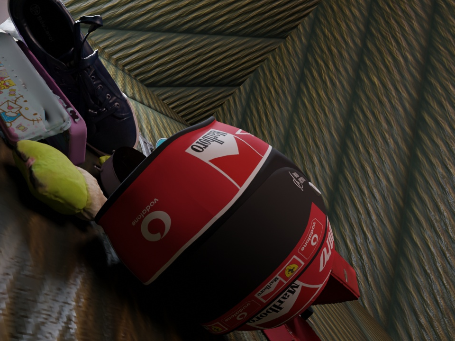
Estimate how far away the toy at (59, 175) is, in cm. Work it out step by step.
Opposite edges: (13, 150), (99, 209)
Actual size: about 10.7 cm
Apparent size = sqrt((99 - 13)^2 + (209 - 150)^2) = 104 px
Focal length: about 430 px
Depth = focal length * actual size / apparent size = 430 * 10.7 / 104 = 44.2 cm
